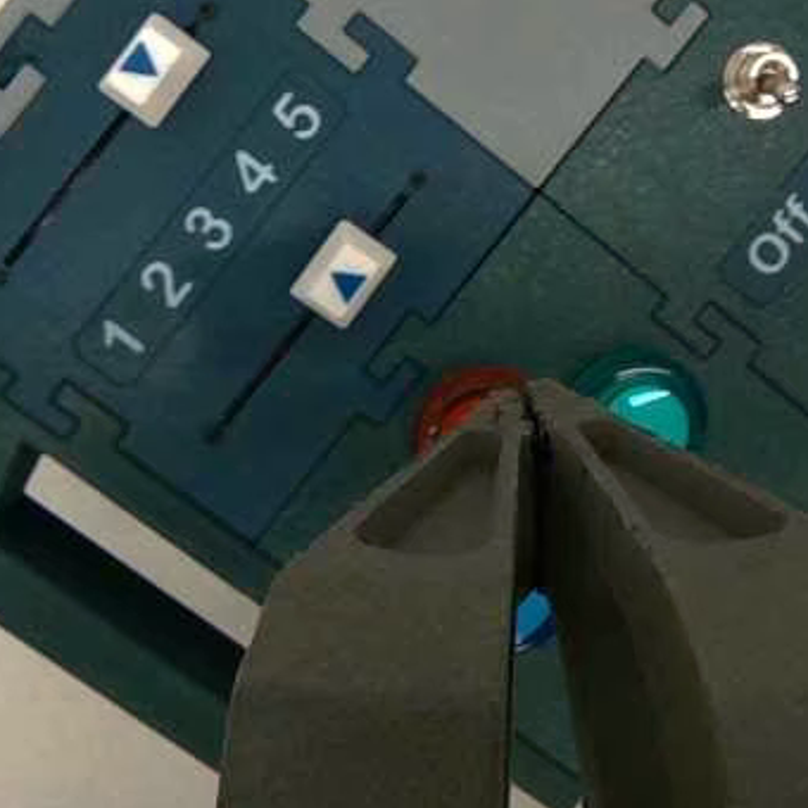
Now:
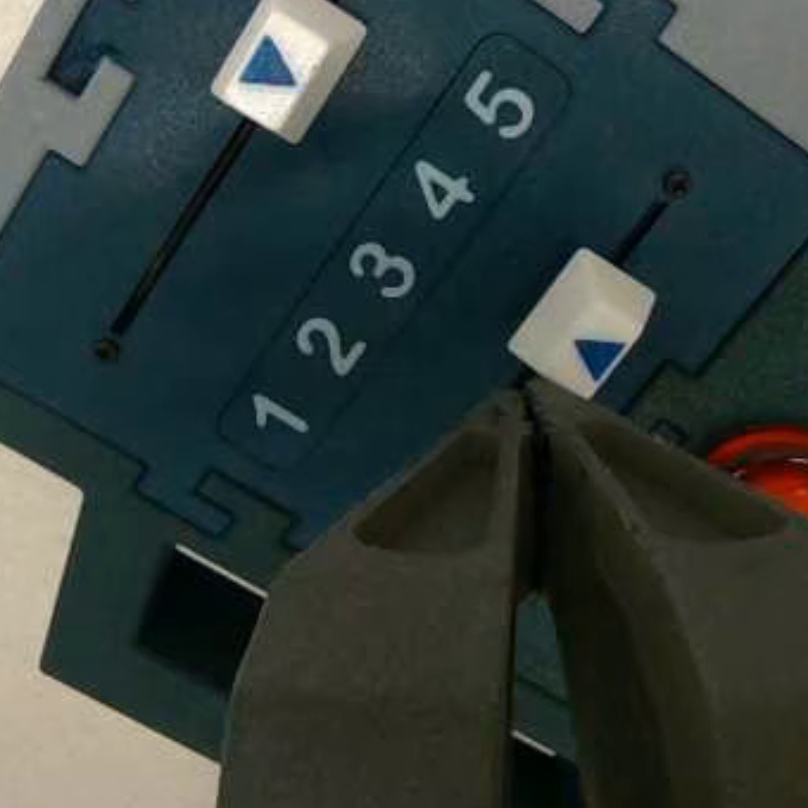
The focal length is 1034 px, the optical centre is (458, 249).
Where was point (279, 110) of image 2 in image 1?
[144, 98]
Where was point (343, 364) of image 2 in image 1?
[174, 299]
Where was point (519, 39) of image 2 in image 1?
[312, 72]
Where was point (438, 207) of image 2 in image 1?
[251, 185]
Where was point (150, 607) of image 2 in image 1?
[0, 499]
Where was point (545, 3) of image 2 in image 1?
[330, 51]
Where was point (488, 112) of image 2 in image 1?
[289, 120]
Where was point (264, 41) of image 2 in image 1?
[138, 46]
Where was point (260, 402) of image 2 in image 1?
[109, 326]
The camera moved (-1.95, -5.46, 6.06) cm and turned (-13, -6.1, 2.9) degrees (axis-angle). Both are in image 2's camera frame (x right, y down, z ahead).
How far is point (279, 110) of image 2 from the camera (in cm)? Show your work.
Match in image 1: (144, 98)
Lens distortion: small
With the camera's turn undone = (144, 98) rotated by (13, 6.1, -2.9) degrees = (233, -132)
Parallax in y = -132 - 110 = -242 px
Pixels from centre = -132 - 249 = -381 px
Depth = (focal length * move down - pixels from centre * move ahead) / parallax = (1034 * (-5.46) - (-381) * 6.06) / (-242) = (-5645.64 - (-2308.86)) / (-242) = -3336.78 / (-242) = 13.8 cm
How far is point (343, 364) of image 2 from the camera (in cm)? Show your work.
Match in image 1: (174, 299)
Lens distortion: small
With the camera's turn undone = (174, 299) rotated by (13, 6.1, -2.9) degrees = (284, 75)
Parallax in y = 75 - 364 = -289 px
Pixels from centre = 75 - 249 = -174 px
Depth = (focal length * move down - pixels from centre * move ahead) / parallax = (1034 * (-5.46) - (-174) * 6.06) / (-289) = (-5645.64 - (-1054.44)) / (-289) = -4591.2 / (-289) = 15.9 cm
